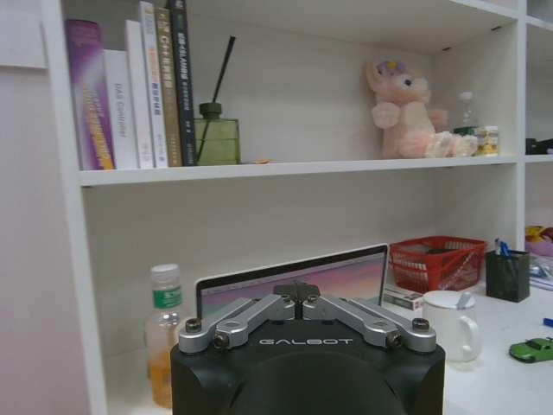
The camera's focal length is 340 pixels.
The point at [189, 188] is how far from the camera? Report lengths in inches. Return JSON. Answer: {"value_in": 28.3}
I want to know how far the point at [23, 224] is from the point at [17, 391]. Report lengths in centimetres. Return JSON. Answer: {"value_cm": 29.8}
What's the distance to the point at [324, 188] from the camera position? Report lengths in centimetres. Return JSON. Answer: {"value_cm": 87.5}
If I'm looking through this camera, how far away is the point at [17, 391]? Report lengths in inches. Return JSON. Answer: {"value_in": 23.8}
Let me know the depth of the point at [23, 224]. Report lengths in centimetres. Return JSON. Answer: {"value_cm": 59.4}
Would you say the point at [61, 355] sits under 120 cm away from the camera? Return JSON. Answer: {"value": true}
